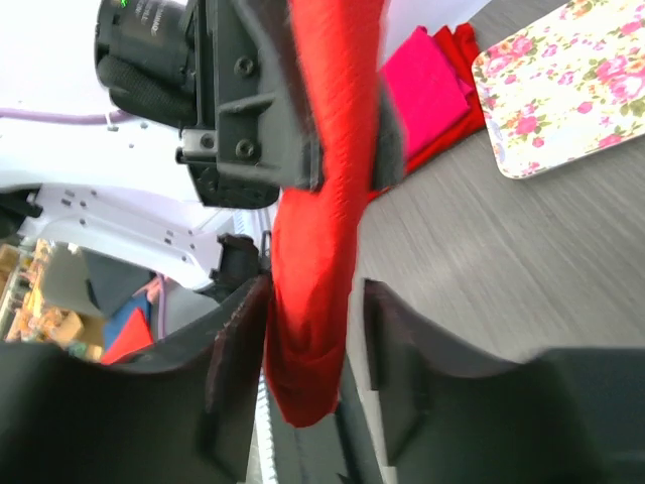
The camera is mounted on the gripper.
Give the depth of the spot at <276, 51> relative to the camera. About 10.8 cm.
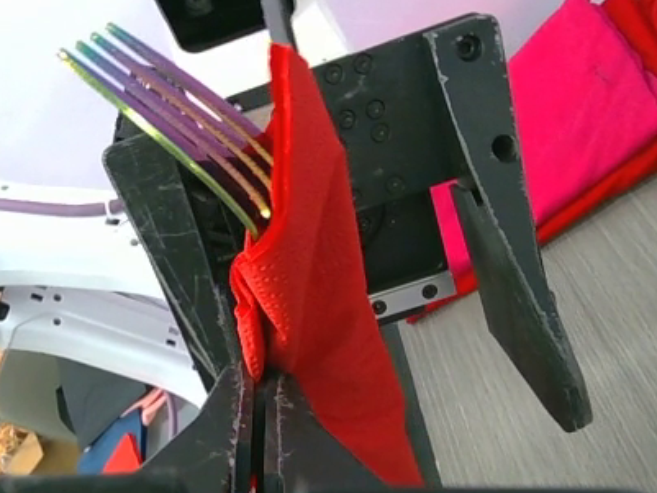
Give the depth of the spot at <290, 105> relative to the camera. About 12.6 cm.
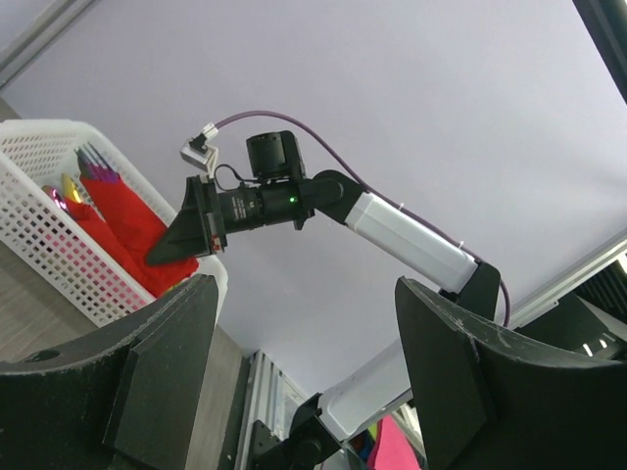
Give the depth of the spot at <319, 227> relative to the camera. About 79.9 cm.
